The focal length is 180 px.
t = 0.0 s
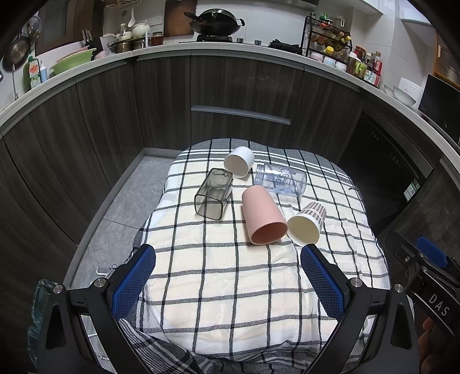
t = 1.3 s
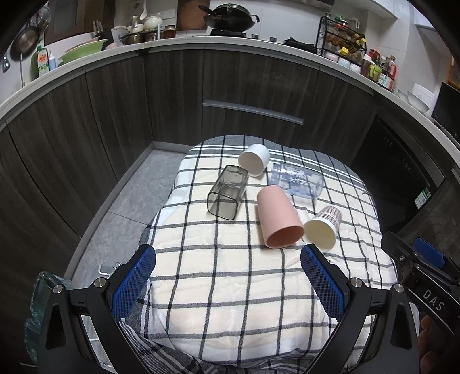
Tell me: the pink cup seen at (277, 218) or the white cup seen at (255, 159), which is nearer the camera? pink cup
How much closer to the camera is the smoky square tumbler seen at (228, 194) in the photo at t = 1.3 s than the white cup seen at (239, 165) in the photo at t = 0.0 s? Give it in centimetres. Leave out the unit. 12.7
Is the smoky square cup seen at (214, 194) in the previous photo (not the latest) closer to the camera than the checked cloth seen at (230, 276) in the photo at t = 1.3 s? No
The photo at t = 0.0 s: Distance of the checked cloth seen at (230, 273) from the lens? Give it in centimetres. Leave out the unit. 29.2
